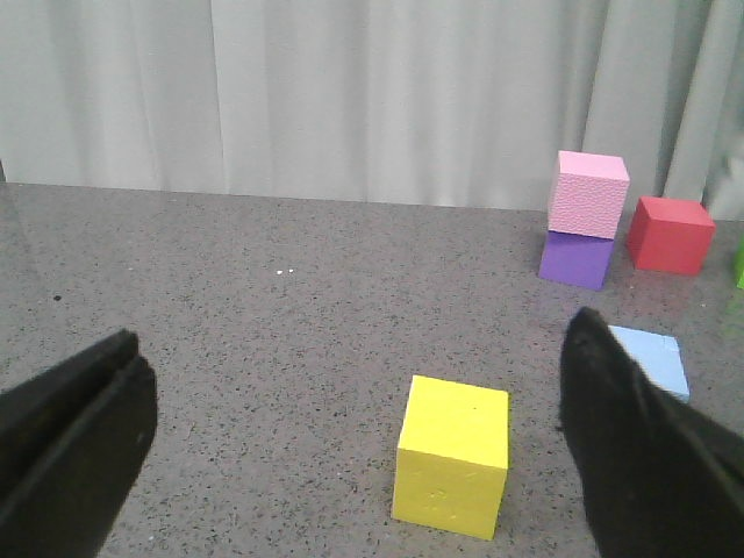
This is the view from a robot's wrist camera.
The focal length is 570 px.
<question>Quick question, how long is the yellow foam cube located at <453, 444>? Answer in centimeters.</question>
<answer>8.4 cm</answer>
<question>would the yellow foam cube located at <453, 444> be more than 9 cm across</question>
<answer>No</answer>
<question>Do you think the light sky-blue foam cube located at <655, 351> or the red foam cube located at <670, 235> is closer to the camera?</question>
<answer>The light sky-blue foam cube</answer>
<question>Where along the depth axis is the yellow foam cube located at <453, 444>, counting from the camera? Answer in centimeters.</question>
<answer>31.6 cm</answer>
